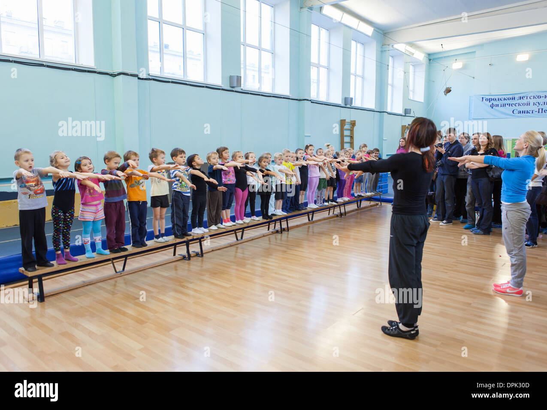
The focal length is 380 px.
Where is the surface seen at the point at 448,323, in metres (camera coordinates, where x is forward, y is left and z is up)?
(3.44, -1.60, -1.09)

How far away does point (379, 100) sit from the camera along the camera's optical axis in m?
15.8

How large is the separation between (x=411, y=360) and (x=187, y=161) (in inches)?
160

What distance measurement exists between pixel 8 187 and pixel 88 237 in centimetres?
249

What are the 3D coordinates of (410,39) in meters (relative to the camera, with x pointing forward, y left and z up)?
(14.56, -5.30, 6.42)

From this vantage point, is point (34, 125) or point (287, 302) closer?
point (287, 302)

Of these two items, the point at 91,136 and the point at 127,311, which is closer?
the point at 127,311

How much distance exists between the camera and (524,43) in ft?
53.1

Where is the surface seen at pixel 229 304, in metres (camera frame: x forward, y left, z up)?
(3.83, 0.45, -1.02)

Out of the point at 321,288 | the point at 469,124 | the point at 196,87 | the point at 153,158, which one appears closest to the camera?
the point at 321,288

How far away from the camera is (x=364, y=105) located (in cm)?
1556

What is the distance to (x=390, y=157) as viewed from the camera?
2.99 m

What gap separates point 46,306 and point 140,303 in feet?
3.03

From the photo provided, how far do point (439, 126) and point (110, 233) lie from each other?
1945cm

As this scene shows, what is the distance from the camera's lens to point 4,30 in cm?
595

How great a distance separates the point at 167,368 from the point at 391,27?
51.0 ft

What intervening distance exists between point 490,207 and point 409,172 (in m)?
5.18

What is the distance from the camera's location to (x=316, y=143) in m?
12.5

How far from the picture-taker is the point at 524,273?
4.07 meters

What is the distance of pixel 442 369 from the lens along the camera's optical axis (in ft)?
8.85

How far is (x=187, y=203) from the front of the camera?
17.6ft

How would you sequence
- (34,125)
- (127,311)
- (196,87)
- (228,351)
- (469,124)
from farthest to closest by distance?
(469,124)
(196,87)
(34,125)
(127,311)
(228,351)

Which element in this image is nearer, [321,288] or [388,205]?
[321,288]
